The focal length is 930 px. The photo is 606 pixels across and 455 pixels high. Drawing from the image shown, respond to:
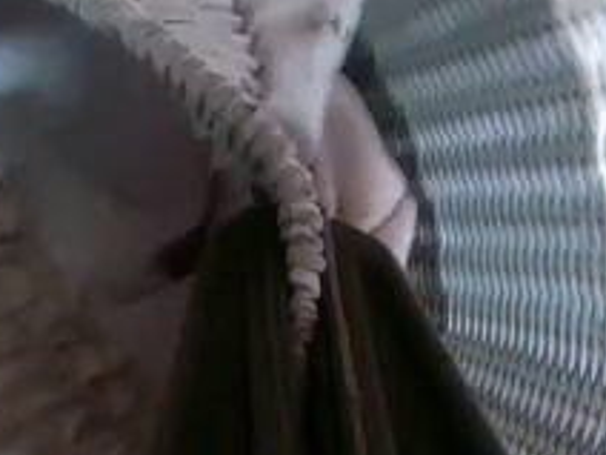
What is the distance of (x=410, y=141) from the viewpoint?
592 millimetres

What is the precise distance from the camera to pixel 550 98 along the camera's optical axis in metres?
0.500

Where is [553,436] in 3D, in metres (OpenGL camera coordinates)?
(0.144, -0.122, -0.546)

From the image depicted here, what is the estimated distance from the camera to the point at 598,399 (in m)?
0.521

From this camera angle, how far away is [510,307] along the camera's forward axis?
570 millimetres

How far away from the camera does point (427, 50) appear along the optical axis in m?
0.546

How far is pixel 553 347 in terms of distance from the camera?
21.55 inches

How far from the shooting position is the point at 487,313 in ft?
1.922

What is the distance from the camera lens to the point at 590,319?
0.521m

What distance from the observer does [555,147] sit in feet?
1.668
